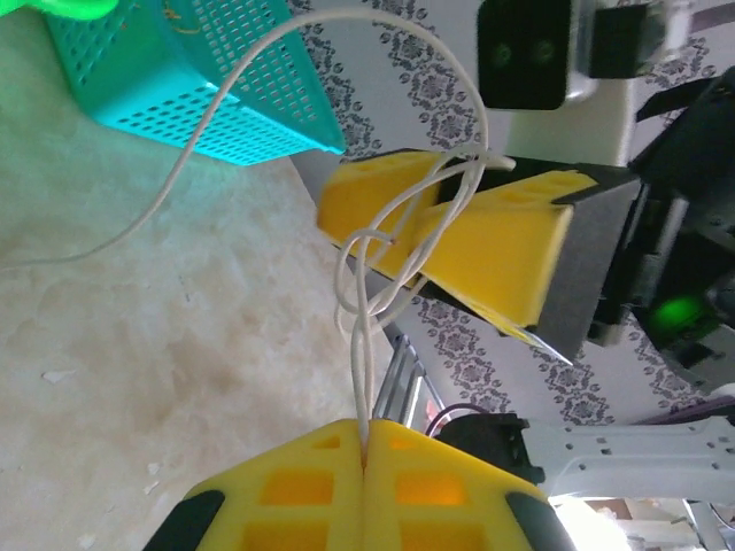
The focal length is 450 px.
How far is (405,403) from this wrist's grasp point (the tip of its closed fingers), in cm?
54.3

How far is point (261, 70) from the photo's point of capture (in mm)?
483

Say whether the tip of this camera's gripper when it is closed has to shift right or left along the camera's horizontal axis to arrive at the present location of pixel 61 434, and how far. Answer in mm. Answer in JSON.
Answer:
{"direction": "left", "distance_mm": 142}

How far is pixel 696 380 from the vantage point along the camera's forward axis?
0.799 feet

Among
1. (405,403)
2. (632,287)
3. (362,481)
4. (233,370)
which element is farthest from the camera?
(405,403)

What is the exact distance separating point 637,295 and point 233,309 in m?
0.29

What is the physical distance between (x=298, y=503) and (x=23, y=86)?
32.0 cm

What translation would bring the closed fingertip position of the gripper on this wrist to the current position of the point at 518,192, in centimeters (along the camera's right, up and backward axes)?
(4.5, 5.9, -3.6)

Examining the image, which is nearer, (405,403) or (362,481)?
(362,481)

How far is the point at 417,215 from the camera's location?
0.17 m

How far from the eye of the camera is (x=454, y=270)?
0.408 feet

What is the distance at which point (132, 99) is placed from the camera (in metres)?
0.29

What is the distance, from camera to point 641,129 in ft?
1.87

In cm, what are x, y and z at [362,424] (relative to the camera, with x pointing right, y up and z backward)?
(0.0, -2.8, -8.6)

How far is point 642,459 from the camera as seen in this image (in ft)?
1.20

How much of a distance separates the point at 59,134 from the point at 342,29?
456 millimetres

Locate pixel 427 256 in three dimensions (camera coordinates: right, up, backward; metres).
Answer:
(0.018, 0.006, -0.120)

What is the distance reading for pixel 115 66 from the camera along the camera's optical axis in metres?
0.28

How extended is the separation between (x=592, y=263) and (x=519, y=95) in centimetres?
8.1

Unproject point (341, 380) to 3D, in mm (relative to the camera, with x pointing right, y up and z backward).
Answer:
(-19, -107, -480)

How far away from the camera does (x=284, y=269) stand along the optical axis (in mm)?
471

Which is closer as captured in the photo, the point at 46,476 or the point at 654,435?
the point at 46,476

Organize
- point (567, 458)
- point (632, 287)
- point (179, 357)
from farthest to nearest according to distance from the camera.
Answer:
point (567, 458)
point (179, 357)
point (632, 287)

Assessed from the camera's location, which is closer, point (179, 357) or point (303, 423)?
point (179, 357)

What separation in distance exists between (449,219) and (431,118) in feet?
1.82

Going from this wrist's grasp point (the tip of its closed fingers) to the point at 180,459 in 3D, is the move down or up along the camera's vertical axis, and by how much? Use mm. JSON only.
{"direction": "down", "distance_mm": 72}

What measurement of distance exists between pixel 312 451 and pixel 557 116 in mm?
155
